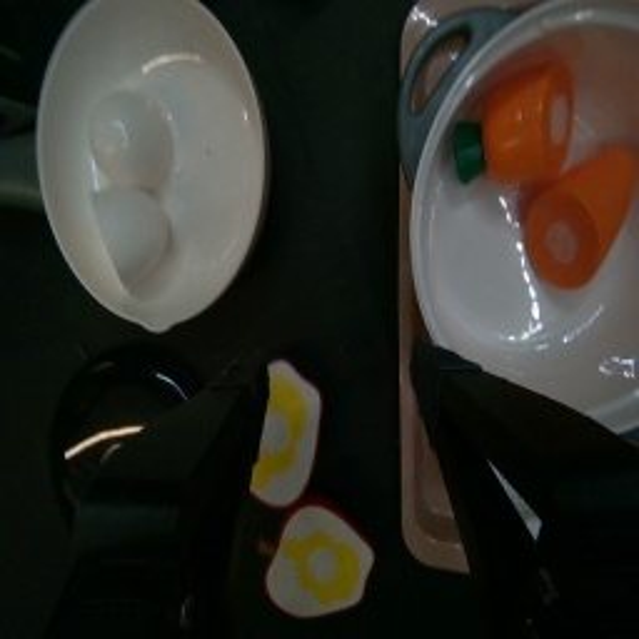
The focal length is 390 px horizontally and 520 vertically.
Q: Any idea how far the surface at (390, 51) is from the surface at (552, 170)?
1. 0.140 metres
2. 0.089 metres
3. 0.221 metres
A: 2
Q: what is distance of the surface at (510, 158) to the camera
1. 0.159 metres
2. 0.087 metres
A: 1
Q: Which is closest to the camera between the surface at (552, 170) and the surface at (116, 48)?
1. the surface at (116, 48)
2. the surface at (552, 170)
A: 2
